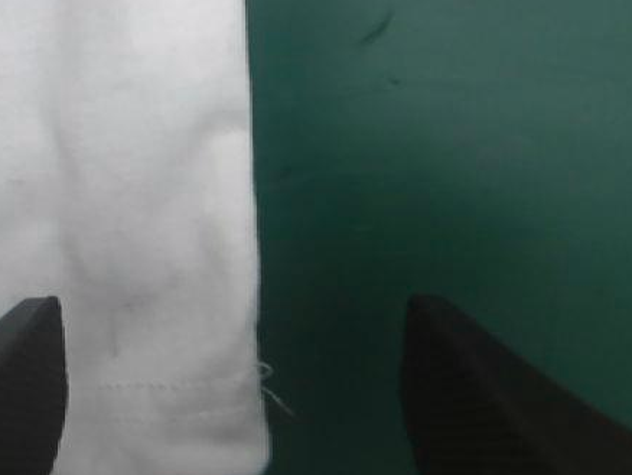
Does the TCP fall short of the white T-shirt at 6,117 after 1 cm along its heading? yes
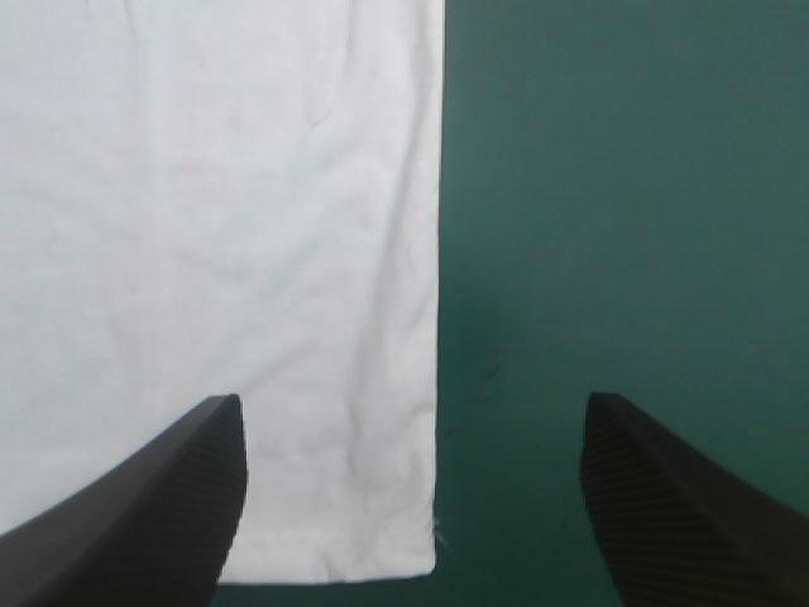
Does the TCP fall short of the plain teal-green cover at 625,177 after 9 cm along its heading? yes
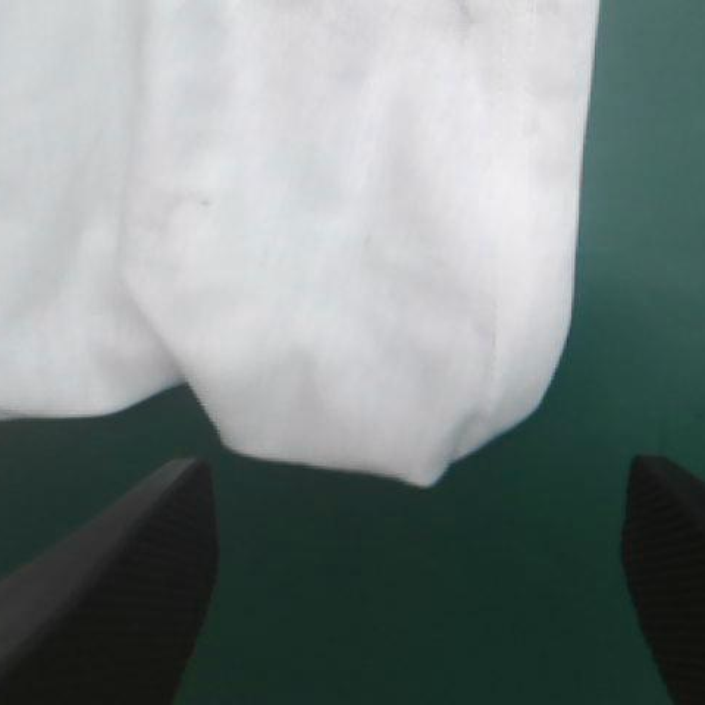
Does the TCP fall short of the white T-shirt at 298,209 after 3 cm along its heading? yes
